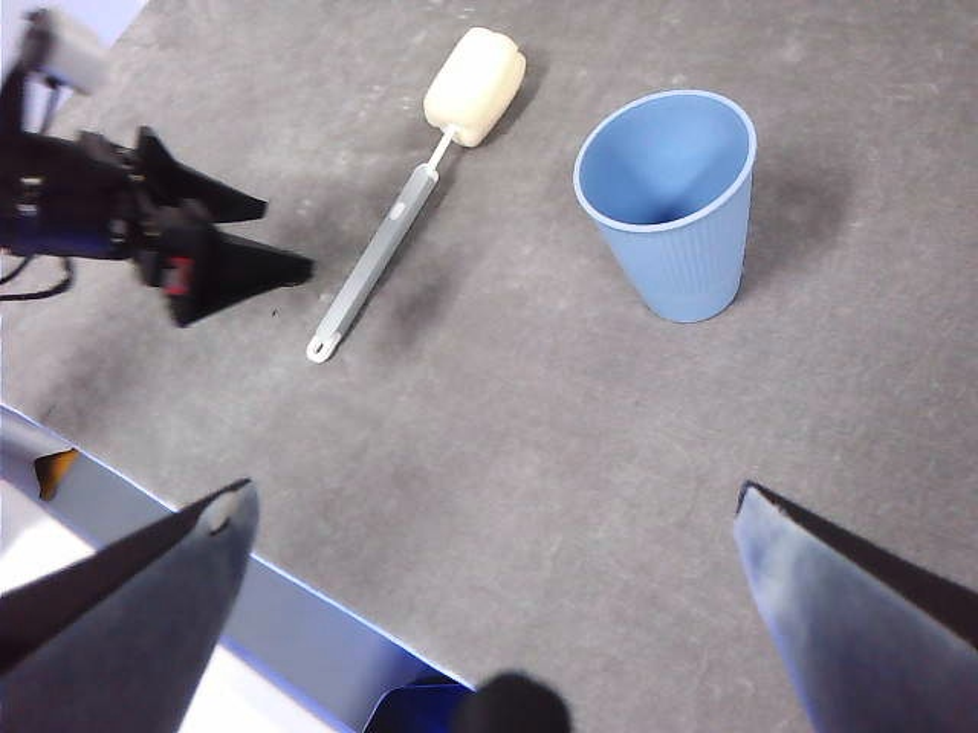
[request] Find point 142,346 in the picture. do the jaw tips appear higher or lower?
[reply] The jaw tips are lower in the picture.
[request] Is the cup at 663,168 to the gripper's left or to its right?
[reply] Right, no doubt.
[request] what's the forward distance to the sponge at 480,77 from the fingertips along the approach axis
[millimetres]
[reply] 410mm along the approach axis.
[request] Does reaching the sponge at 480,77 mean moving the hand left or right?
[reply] Left.
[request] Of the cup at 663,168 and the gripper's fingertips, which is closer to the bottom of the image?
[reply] The gripper's fingertips are nearer the bottom of the image than the cup at 663,168.
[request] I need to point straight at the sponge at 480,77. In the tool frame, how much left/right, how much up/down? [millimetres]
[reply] Shift 13mm to the left and 85mm up.
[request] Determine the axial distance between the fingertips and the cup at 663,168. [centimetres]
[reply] Still 26.2cm.
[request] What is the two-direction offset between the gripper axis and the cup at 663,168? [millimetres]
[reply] Go 87mm to the right and 37mm up.
